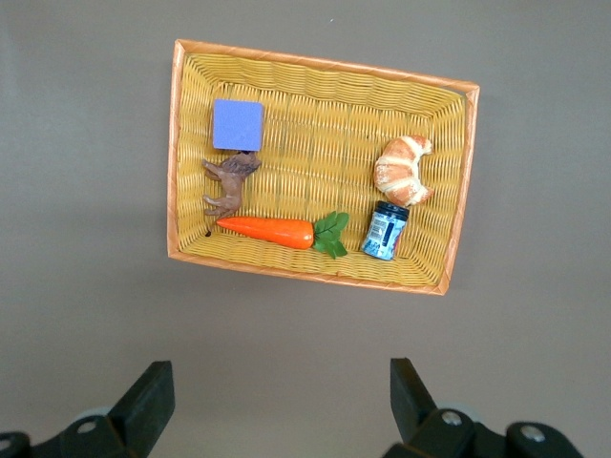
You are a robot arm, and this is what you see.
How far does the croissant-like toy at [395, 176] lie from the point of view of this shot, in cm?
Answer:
50.0 centimeters.
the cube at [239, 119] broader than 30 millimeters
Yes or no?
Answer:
Yes.
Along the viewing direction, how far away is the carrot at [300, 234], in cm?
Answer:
53.0 centimeters.
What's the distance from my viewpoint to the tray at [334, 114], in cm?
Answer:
53.0 centimeters.
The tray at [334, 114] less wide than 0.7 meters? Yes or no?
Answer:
Yes.
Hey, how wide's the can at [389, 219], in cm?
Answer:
4.4 centimeters.
